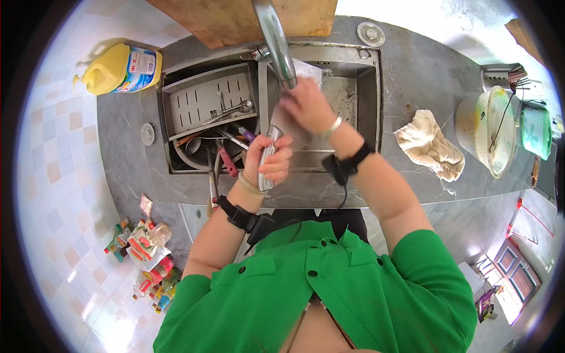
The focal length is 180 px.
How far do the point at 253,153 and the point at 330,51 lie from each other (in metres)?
0.383

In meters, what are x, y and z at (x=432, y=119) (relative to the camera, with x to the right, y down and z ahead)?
(0.421, -0.178, 0.408)

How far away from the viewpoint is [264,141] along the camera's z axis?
11.90 inches

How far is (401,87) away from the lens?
41.3 cm

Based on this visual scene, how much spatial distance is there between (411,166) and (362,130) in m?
0.253

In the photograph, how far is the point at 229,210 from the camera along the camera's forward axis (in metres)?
0.318

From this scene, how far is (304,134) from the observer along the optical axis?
36.3 cm

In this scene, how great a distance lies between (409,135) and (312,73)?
1.027 ft

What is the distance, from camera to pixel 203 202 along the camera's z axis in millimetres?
596

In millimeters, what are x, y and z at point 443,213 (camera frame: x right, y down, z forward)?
(1763, 415, 1571)

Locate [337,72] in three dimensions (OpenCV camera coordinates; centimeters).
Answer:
(17.6, -42.7, 62.4)

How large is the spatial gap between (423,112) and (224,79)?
667mm

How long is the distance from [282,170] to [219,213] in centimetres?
14.7

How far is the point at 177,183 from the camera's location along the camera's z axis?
572mm

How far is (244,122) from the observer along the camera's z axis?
2.609 feet

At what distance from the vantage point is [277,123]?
1.133 ft

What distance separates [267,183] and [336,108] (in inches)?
19.37

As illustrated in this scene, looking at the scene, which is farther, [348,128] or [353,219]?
[353,219]

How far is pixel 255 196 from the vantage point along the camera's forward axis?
0.337 meters
